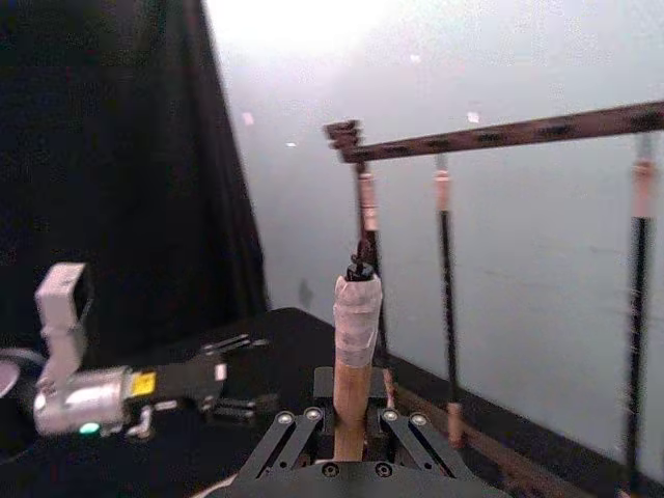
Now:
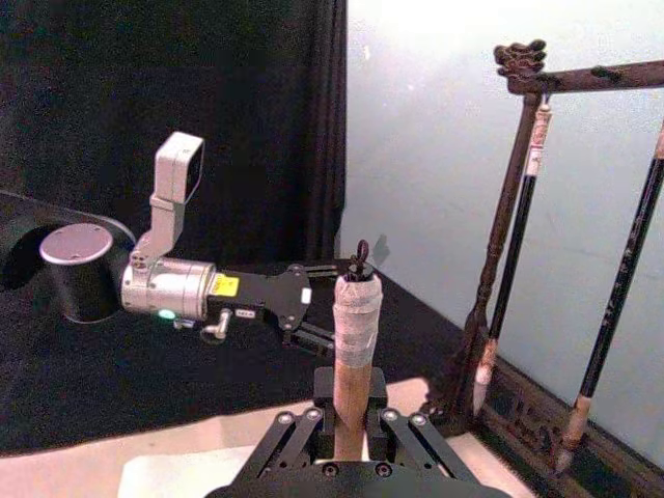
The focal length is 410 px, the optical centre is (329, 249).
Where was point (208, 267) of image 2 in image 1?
[121, 371]
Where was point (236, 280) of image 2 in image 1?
[151, 376]
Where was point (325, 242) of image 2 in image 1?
[254, 295]
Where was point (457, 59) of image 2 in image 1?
[321, 116]
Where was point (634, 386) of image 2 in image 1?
[521, 369]
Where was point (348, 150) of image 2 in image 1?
[254, 207]
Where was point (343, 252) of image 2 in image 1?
[274, 301]
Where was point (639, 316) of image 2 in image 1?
[508, 310]
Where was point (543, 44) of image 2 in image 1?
[355, 122]
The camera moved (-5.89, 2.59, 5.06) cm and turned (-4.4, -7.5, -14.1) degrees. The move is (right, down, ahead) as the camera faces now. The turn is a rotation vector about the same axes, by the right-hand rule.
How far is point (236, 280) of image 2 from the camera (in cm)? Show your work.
Same point in image 1: (151, 376)
Lens distortion: small
Corrected for the turn = (151, 376) rotated by (4.4, 7.5, 14.1) degrees = (194, 300)
Parallax in x = 194 - 236 = -42 px
Pixels from centre = 194 - 329 = -135 px
Depth = (focal length * move right - pixels from centre * move ahead) / parallax = (410 * (-5.89) - (-135) * 5.06) / (-42) = (-2414.9 - (-683.1)) / (-42) = -1731.8 / (-42) = 41.2 cm
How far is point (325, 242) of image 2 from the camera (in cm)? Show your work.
Same point in image 1: (254, 295)
Lens distortion: small
Corrected for the turn = (254, 295) rotated by (4.4, 7.5, 14.1) degrees = (303, 250)
Parallax in x = 303 - 325 = -22 px
Pixels from centre = 303 - 329 = -26 px
Depth = (focal length * move right - pixels from centre * move ahead) / parallax = (410 * (-5.89) - (-26) * 5.06) / (-22) = (-2414.9 - (-131.56)) / (-22) = -2283.34 / (-22) = 103.8 cm
